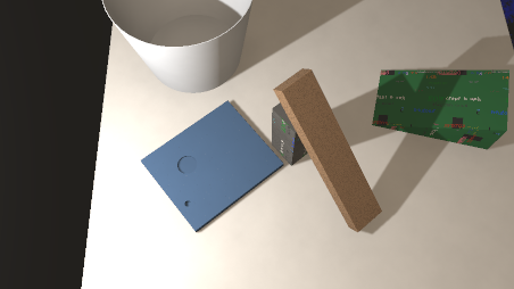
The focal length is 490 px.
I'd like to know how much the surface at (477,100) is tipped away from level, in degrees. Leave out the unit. 21
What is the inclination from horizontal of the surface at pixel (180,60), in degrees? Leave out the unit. 81
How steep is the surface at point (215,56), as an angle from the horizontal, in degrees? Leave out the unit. 80
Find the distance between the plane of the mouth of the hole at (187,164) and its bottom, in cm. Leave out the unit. 0.3
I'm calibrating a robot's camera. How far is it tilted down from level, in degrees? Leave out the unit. 66
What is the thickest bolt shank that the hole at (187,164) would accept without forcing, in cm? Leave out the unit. 3.0
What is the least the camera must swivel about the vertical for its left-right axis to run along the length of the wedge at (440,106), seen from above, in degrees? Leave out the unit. 14
